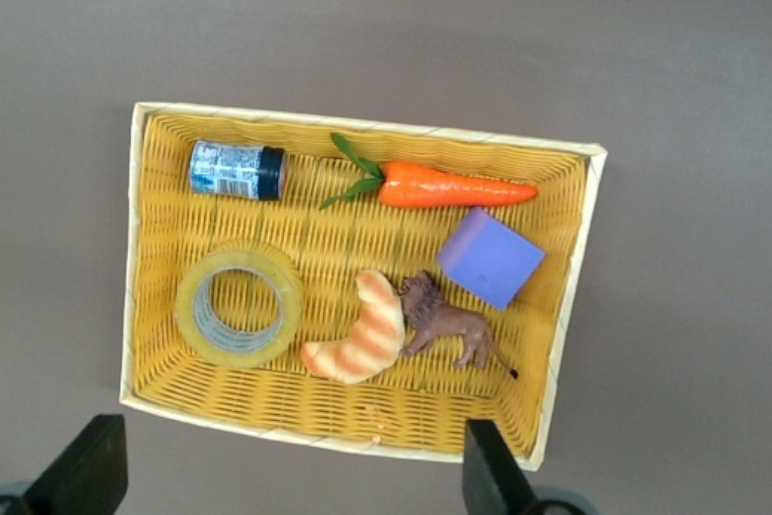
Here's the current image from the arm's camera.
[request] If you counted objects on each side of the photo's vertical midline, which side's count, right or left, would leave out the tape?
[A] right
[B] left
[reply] [A] right
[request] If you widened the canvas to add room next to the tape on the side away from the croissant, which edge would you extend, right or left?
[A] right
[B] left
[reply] [B] left
